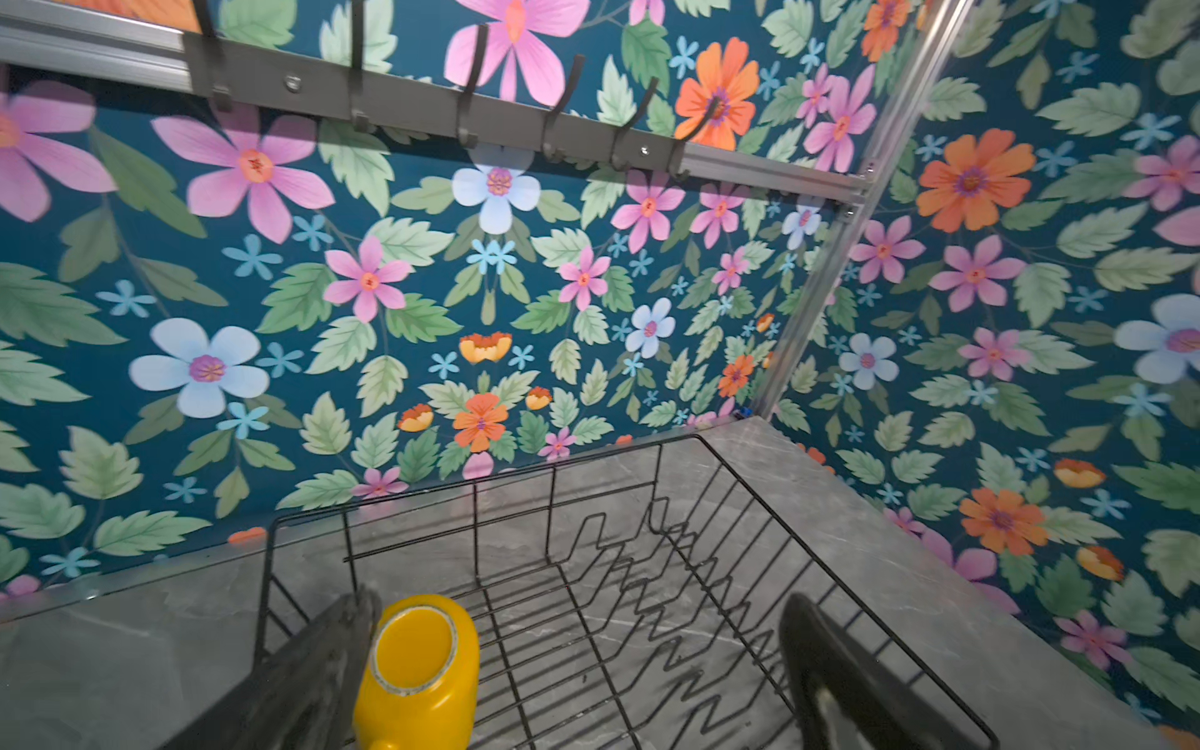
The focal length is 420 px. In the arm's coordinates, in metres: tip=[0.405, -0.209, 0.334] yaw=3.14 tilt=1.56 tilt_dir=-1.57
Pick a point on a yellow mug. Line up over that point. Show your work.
Yellow mug: pixel (417, 670)
Spot straight below the gripper: below the image
Offset right in the image: about -0.061 m
Offset up in the image: about 0.092 m
Image right, in the arm's axes = (cos(yaw), sin(yaw)) = (cos(3.14), sin(3.14)) = (-1.000, 0.002)
Image up, in the arm's axes = (-sin(yaw), cos(yaw)) = (-0.002, -1.000)
Move = offset right * image right + offset up * image up = -0.061 * (-1.000, 0.002) + 0.092 * (-0.002, -1.000) = (0.061, -0.092) m
Goal = tip + move = (0.405, -0.209) + (0.061, -0.092) = (0.466, -0.301) m
Length of the move = sqrt(0.061^2 + (-0.092)^2) = 0.110 m
Already lined up (within 0.02 m)? 0.110 >= 0.02, so no
